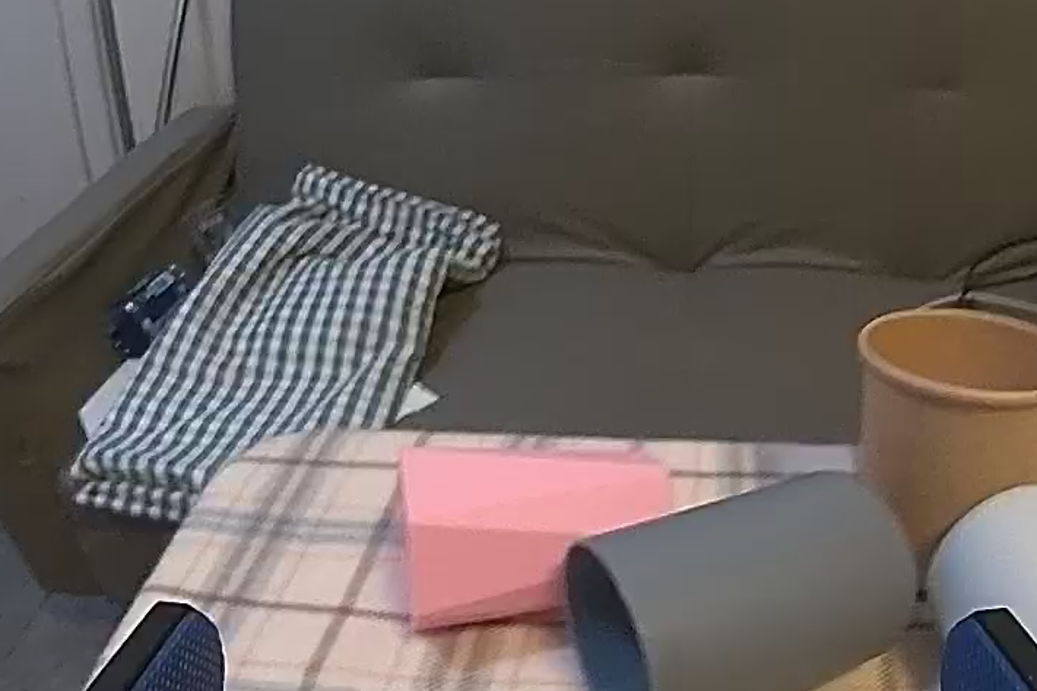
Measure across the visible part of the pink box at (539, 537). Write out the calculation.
Real size ≈ 5.8 cm
Endpoints: (533, 452), (545, 616)
Apparent size = √((545 - 533)² + (616 - 452)²) = 164 px
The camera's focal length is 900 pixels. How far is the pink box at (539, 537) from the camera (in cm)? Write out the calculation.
Depth = focal length × real size / apparent size = 900 × 5.8 / 164 = 31.8 cm
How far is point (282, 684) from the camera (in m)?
0.294
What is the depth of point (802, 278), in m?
1.034
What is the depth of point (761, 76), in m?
0.995
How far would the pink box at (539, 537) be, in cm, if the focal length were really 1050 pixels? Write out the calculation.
Depth = focal length × real size / apparent size = 1050 × 5.8 / 164 = 37.1 cm
